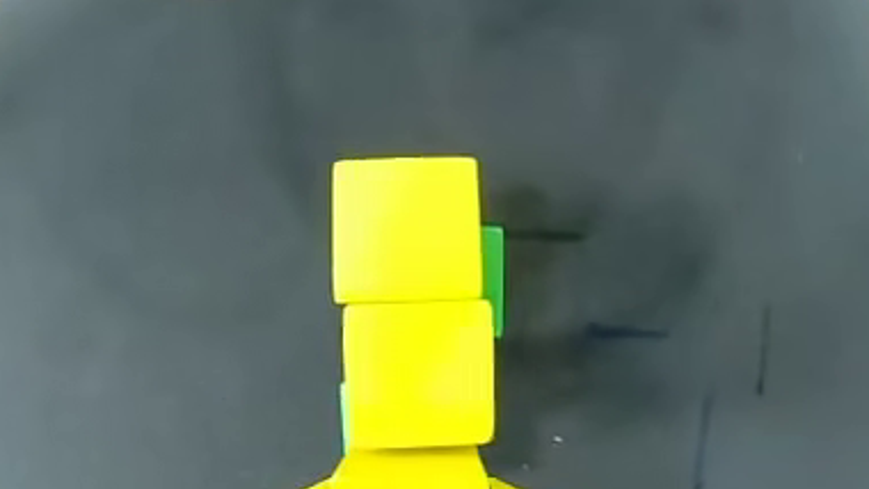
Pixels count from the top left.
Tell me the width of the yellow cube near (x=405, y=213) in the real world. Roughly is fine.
3 centimetres
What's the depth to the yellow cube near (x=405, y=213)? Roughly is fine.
10 centimetres
